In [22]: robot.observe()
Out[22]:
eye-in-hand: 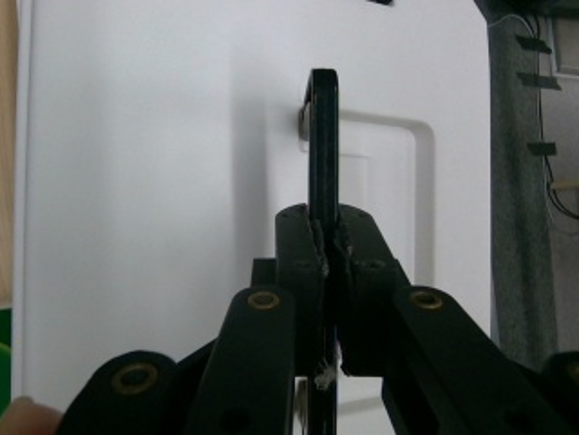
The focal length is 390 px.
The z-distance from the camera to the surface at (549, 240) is 1.36 metres.
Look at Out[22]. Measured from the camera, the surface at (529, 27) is 1.39 metres away.
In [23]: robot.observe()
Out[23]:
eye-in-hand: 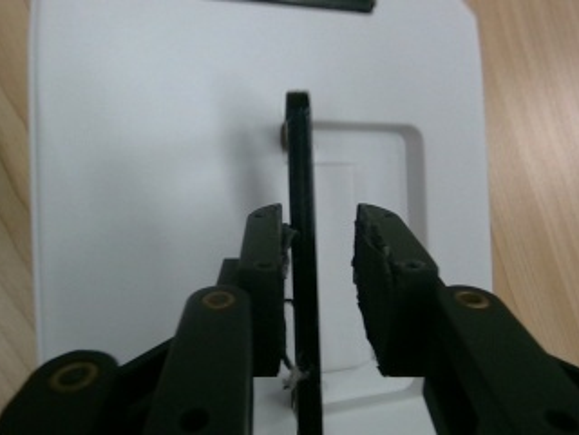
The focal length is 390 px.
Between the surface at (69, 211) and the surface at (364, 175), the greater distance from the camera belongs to the surface at (364, 175).
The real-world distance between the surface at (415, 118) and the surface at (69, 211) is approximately 0.13 metres.
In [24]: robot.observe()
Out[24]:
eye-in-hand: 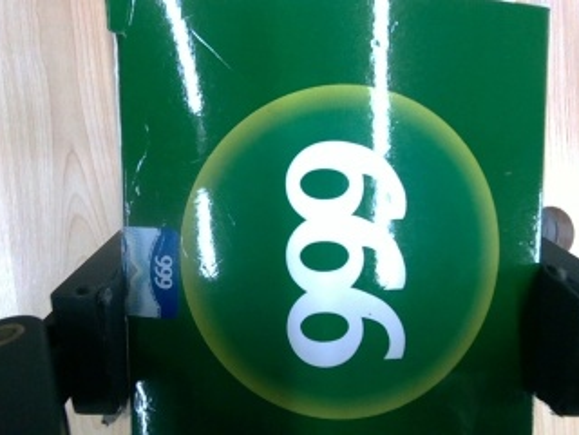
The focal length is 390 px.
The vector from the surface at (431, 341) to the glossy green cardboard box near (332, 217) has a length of 0.03 metres.
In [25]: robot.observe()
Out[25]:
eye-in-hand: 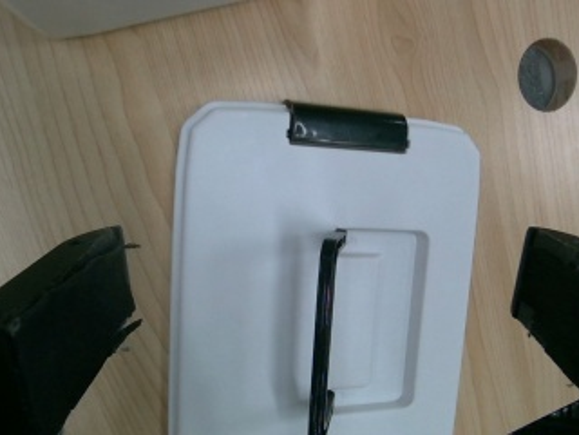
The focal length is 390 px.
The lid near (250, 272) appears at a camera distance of 0.21 metres.
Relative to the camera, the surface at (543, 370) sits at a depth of 0.30 metres.
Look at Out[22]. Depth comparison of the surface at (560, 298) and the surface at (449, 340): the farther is the surface at (560, 298).
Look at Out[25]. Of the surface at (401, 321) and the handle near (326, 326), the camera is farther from the surface at (401, 321).
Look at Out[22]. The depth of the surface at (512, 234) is 1.30 metres.
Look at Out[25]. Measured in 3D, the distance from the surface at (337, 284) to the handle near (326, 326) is 0.04 metres.
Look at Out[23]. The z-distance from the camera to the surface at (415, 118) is 0.16 metres.
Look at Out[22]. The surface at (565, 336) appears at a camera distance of 1.37 metres.
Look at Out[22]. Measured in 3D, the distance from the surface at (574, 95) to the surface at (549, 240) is 0.57 metres.
